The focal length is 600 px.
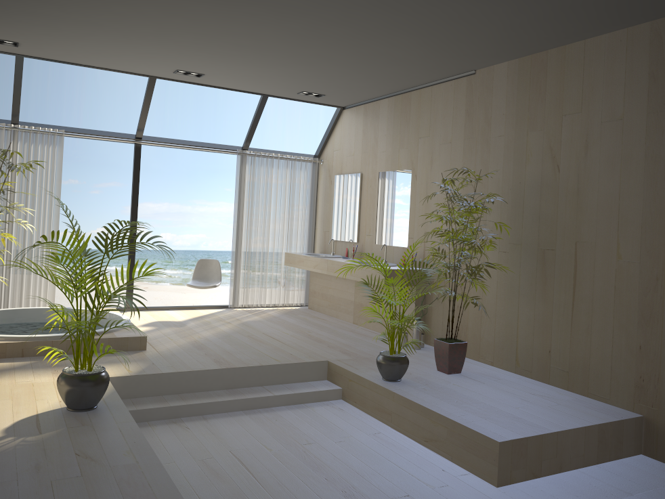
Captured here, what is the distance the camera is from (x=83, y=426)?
11.3 feet

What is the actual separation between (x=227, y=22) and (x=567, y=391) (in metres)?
3.93

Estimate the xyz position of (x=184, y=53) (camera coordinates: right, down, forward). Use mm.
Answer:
(-1419, -1876, 5664)

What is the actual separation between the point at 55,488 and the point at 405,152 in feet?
16.3

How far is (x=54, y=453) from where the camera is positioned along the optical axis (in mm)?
3032

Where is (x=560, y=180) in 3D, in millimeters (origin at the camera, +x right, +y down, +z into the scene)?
(1842, -559, 4813)

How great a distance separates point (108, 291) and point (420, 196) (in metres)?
3.54

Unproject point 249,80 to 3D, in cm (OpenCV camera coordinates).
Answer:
(-93, -189, 662)

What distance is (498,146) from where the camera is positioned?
542cm

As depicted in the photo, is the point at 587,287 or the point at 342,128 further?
the point at 342,128

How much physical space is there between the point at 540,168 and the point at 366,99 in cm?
294

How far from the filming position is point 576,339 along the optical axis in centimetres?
467

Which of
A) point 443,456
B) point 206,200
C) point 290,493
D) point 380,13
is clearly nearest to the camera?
point 290,493

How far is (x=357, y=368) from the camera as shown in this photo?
5.09 meters

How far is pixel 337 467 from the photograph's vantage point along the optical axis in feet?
12.2

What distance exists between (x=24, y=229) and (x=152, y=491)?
4944 millimetres

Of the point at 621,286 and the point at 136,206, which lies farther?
the point at 136,206

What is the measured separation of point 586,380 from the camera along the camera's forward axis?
4.59m

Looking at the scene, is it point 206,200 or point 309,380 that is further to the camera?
point 206,200

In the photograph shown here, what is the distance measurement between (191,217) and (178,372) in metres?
13.5

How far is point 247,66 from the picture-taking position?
19.7 feet

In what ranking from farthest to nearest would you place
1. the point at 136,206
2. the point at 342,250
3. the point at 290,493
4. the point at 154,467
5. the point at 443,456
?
the point at 342,250
the point at 136,206
the point at 443,456
the point at 290,493
the point at 154,467

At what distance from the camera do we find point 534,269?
5036mm
